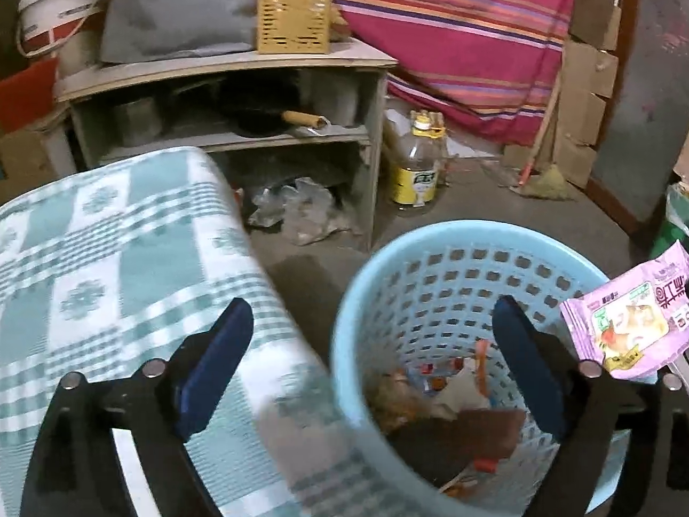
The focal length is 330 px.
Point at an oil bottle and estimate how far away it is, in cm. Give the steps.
Position in the image: (422, 154)
Edge pixels: (407, 211), (431, 112)
Apparent size = sqrt((431 - 407)^2 + (211 - 112)^2) = 102 px
Actual size ≈ 34.2 cm
Depth = focal length * actual size / apparent size = 330 * 34.2 / 102 = 110.6 cm
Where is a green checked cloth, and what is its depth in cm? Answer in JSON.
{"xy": [93, 272], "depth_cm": 21.0}
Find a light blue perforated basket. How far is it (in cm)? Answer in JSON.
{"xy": [422, 298], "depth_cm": 30.3}
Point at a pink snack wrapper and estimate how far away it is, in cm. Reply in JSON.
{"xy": [633, 325], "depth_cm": 13.8}
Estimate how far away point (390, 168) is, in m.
1.087
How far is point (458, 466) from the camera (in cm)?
25.0
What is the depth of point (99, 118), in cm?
58.1
